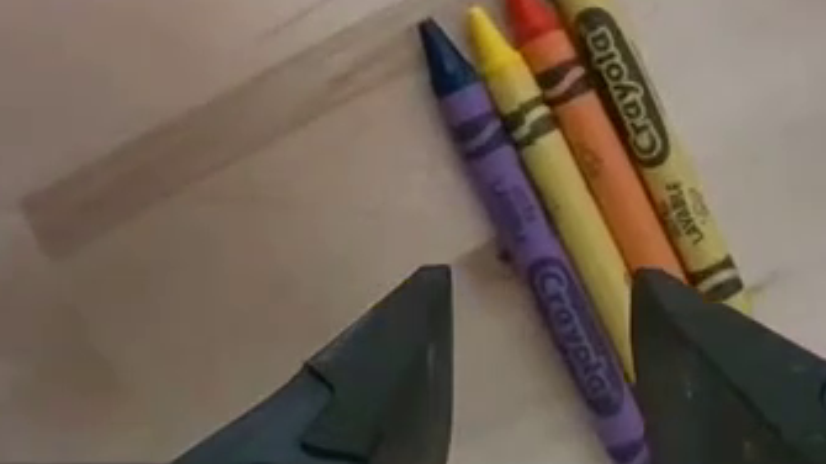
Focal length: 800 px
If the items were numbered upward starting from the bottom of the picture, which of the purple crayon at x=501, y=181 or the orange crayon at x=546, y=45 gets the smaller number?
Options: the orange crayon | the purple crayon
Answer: the purple crayon
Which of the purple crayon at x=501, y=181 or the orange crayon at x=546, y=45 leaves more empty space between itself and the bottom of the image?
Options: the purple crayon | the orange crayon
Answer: the orange crayon
